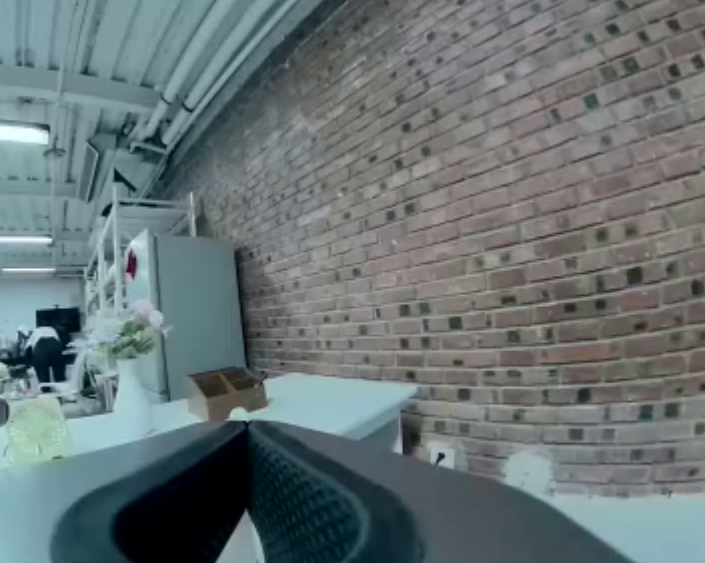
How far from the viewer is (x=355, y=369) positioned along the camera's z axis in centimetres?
129.6

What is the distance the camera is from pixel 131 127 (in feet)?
6.960

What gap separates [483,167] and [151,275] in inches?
58.28

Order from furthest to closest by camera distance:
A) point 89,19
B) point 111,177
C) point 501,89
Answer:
point 111,177 > point 89,19 > point 501,89

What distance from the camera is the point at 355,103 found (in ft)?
4.031

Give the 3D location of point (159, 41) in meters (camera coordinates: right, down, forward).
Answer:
(-1.173, -1.679, 1.438)

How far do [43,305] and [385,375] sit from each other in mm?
4437

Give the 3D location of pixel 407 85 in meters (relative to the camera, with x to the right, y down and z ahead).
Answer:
(0.249, -0.734, 1.086)

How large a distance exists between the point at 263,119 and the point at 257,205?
1.718ft

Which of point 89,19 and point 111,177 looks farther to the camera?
point 111,177

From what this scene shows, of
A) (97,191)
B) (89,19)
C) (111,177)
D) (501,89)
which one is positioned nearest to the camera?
(501,89)

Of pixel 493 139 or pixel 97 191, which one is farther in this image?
pixel 97 191

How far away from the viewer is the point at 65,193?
8.261 ft

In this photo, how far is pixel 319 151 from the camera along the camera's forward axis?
1.366 metres

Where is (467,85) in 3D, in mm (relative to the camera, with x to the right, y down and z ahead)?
(427, -644, 962)

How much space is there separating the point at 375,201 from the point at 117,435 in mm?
1170

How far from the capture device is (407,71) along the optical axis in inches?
42.40

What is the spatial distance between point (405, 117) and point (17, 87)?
2.455 meters

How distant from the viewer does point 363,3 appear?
3.751 feet

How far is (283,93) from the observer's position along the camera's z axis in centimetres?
149.6

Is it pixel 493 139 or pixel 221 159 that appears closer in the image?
pixel 493 139

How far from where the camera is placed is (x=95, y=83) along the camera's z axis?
1448 millimetres

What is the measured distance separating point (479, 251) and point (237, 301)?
4.206 feet
